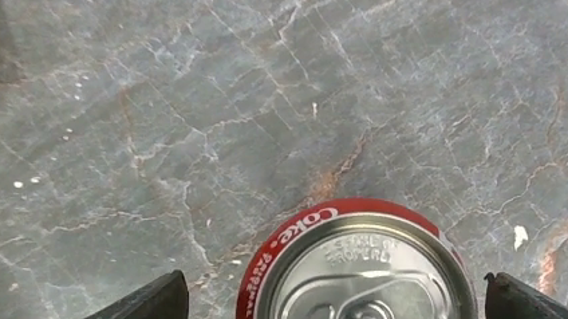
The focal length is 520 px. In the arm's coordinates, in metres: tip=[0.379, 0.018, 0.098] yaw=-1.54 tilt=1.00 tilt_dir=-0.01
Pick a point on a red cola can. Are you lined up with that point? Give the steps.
Red cola can: pixel (362, 318)
Spot straight below the gripper: (335, 291)
Gap right in the picture ≈ 0.005 m
Gap up in the picture ≈ -0.006 m
Picture right, in the arm's axes = (cos(yaw), sin(yaw)) = (cos(-1.54), sin(-1.54)) = (0.031, -1.000)
Picture up, in the arm's axes = (-sin(yaw), cos(yaw)) = (1.000, 0.031)
Move = gap right × picture right + gap up × picture up = 0.005 × (0.031, -1.000) + (-0.006) × (1.000, 0.031) = (-0.006, -0.005) m
New position = tip + move = (0.379, 0.018) + (-0.006, -0.005) = (0.373, 0.013) m
Distance to move = √((-0.006)² + (-0.005)²) = 0.008 m
Lined up (within 0.02 m)? 0.008 < 0.02, so yes
